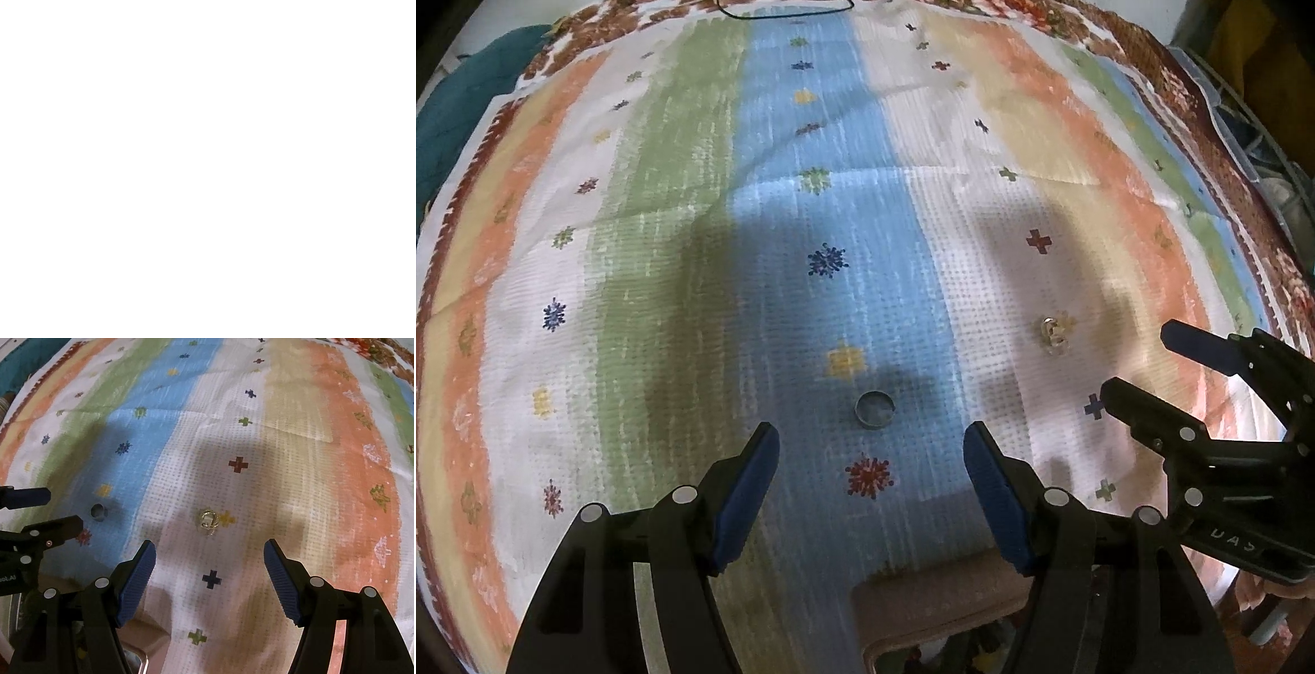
Hey, which is nearer the camera, pixel [106, 587] or the striped woven bedspread at [302, 421]?

pixel [106, 587]

what's the real distance the striped woven bedspread at [302, 421] to pixel [165, 565]

232 millimeters

distance camera pixel [348, 586]

147 millimeters

What's the front-to-back distance from pixel [165, 565] to pixel [285, 409], relative to the camera?

54 millimeters

the camera and pixel [198, 423] more than 340 millimeters apart?

no

